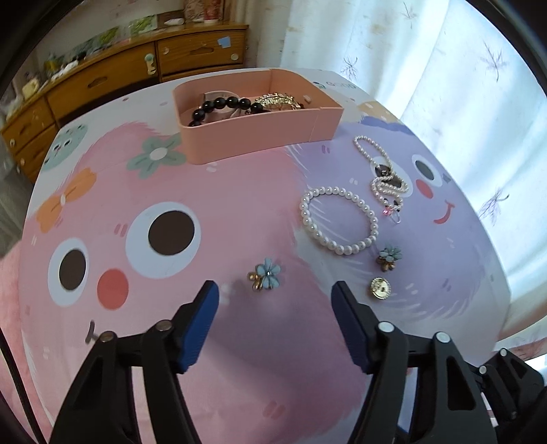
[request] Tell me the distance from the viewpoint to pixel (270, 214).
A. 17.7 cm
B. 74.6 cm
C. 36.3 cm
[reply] A. 17.7 cm
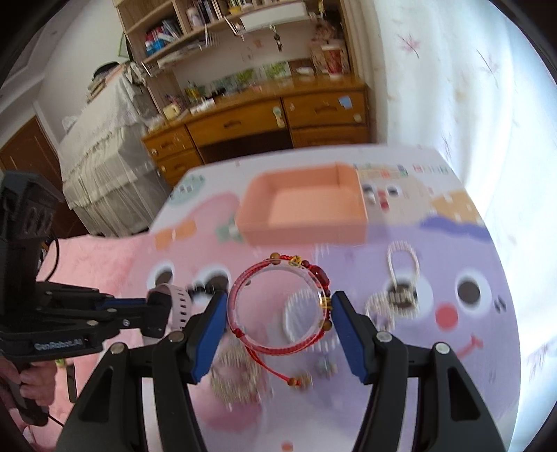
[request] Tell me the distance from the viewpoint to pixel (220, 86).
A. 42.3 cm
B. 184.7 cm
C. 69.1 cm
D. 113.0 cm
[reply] D. 113.0 cm
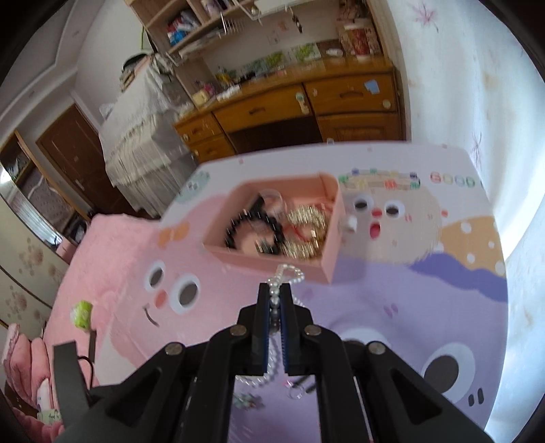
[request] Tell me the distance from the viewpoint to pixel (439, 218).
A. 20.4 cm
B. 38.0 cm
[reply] A. 20.4 cm
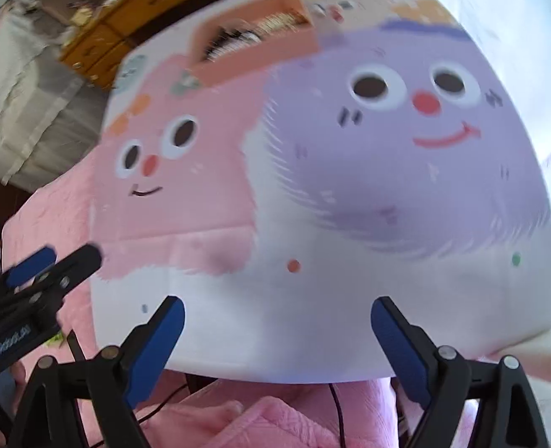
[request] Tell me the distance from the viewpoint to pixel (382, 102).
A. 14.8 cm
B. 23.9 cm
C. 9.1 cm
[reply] B. 23.9 cm
